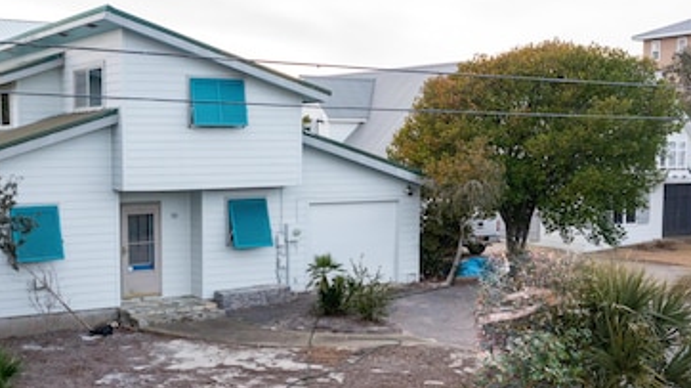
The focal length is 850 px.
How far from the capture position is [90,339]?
14792 millimetres

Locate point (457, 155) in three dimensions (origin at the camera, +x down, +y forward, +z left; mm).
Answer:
(-901, 20793, -2628)

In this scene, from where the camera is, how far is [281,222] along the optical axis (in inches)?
726

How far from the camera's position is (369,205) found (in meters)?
19.9

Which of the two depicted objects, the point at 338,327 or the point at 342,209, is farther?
the point at 342,209

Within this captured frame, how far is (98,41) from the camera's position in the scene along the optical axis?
16672mm

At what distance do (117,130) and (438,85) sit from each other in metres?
10.1

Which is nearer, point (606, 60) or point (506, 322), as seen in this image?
point (506, 322)

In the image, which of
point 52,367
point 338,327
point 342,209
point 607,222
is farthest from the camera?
point 607,222

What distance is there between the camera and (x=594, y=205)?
72.6 ft

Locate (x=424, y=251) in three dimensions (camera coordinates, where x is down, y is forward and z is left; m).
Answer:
(1.43, 21.49, -1.94)

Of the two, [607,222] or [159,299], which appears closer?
[159,299]

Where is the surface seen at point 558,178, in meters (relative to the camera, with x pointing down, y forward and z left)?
(-0.38, 22.61, -5.41)

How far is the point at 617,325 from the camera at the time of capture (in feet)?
28.6

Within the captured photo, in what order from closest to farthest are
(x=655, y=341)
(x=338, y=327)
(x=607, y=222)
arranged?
1. (x=655, y=341)
2. (x=338, y=327)
3. (x=607, y=222)

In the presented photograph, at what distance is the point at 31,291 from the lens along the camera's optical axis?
15199 millimetres

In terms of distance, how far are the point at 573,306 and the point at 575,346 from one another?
0.41m

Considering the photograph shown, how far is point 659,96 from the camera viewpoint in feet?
74.2

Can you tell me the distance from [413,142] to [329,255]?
5413 mm

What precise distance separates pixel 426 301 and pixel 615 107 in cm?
727

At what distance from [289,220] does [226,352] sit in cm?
509

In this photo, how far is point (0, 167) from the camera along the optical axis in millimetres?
14802

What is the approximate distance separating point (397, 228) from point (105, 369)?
9397 millimetres
